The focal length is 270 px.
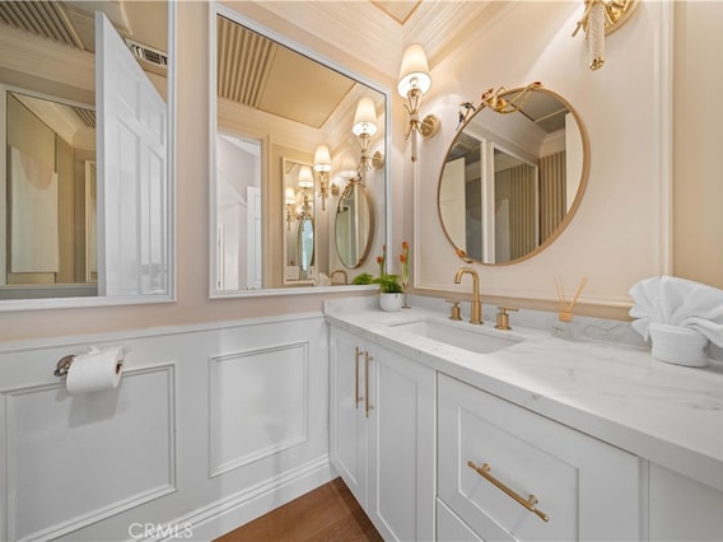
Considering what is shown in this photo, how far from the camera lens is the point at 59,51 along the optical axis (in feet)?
2.91

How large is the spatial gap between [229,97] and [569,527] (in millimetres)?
1717

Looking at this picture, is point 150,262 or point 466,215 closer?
point 150,262

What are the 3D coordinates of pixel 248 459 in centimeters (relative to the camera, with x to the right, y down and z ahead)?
(-52, 87, 122)

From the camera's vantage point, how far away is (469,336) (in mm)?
1215

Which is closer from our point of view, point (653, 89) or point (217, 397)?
point (653, 89)

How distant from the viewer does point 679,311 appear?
757 mm

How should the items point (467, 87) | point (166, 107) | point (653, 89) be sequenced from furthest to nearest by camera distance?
point (467, 87) → point (166, 107) → point (653, 89)

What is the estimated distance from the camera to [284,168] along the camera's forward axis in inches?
52.4

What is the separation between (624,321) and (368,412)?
94 cm

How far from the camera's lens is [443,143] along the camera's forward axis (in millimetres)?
1510

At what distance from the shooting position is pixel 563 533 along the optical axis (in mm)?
527

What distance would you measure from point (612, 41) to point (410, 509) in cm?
168

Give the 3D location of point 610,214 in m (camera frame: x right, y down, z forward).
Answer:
(0.83, -0.19, 0.95)

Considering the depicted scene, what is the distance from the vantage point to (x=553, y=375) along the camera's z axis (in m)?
0.64

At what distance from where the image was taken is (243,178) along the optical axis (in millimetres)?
1209

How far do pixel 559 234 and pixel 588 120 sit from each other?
1.33 ft

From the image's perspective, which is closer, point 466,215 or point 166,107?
point 166,107

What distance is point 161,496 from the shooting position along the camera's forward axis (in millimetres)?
1023

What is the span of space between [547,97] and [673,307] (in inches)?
33.2

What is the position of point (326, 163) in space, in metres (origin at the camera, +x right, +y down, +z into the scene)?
(-0.20, -0.59, 1.48)

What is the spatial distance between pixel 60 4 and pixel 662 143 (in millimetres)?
1999

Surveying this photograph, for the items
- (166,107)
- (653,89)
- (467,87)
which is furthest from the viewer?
(467,87)
